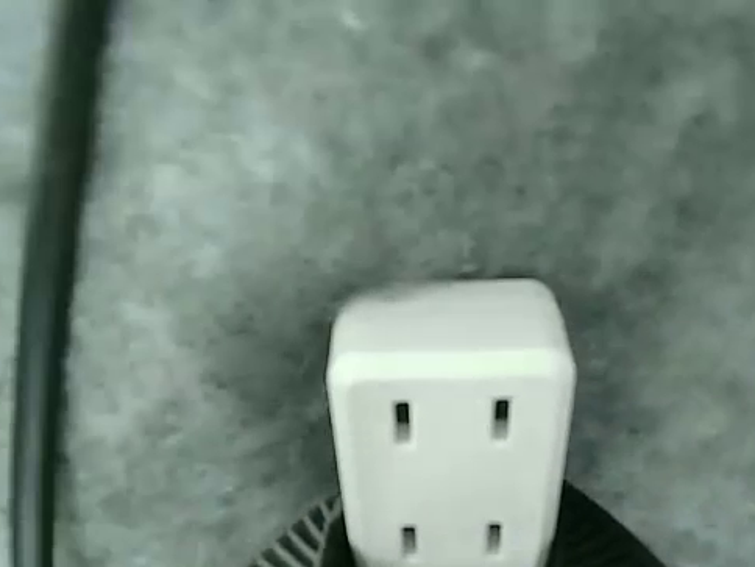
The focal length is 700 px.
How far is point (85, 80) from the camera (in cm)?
8.9
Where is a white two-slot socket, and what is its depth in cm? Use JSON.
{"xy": [453, 374], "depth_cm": 8.3}
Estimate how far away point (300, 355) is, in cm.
10.7
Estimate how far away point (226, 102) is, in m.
0.090
